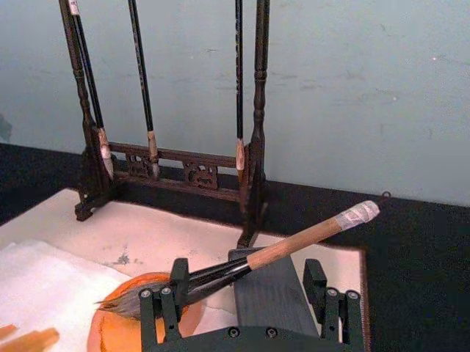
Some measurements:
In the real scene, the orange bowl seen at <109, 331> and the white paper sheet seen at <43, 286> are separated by 119 millimeters, point to point.
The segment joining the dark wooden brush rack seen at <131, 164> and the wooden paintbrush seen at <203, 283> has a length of 237 millimeters.
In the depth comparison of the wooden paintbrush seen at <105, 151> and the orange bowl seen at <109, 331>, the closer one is the orange bowl.
